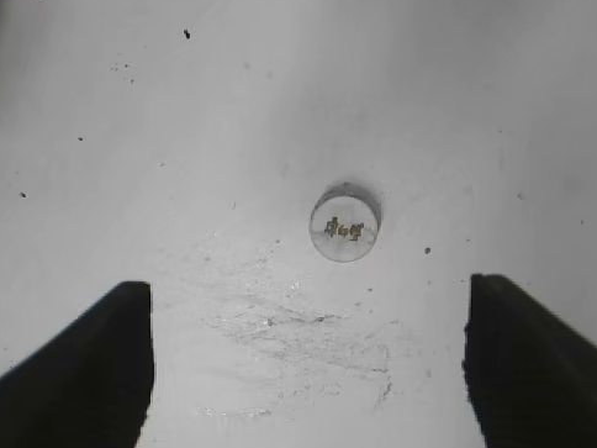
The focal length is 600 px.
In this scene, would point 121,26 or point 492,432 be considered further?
point 121,26

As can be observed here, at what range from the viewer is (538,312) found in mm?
101

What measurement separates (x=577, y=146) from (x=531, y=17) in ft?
0.18

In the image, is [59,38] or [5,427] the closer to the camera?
[5,427]

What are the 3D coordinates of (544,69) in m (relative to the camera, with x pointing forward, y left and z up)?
(0.239, -0.099, 0.062)

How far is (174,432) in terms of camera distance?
0.29m

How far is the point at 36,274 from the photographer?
0.28 m

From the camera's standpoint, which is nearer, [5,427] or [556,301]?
[5,427]

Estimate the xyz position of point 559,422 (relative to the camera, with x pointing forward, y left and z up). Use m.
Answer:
(0.083, -0.035, -0.027)

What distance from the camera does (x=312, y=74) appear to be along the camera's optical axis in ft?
0.82

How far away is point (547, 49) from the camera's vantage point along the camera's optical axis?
238 mm

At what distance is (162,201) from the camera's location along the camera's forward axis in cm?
26.8

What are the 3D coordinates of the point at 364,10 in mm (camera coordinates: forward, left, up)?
(244, -27, 87)

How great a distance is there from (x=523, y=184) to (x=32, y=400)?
21.5 centimetres

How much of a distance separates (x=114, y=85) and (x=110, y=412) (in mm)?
190

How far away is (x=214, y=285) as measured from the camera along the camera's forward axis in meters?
0.27

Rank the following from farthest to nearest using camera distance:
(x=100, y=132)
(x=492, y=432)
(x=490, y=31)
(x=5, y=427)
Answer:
(x=100, y=132) > (x=490, y=31) > (x=492, y=432) > (x=5, y=427)

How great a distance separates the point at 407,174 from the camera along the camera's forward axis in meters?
0.25

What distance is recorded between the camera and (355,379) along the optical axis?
27.3 centimetres

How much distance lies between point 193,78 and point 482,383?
18.9cm

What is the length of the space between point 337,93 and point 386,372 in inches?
4.87

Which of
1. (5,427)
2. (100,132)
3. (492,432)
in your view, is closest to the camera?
(5,427)

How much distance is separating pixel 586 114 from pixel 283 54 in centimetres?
12.6
